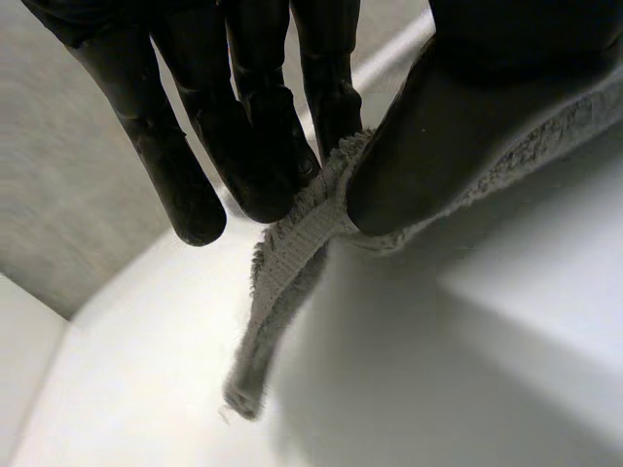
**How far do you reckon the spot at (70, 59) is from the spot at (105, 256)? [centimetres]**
29cm

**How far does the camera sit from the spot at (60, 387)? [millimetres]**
416mm

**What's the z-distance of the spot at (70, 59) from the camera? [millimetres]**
525mm

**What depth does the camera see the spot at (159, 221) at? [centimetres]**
62cm

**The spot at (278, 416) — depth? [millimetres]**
251mm

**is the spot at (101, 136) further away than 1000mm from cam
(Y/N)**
N

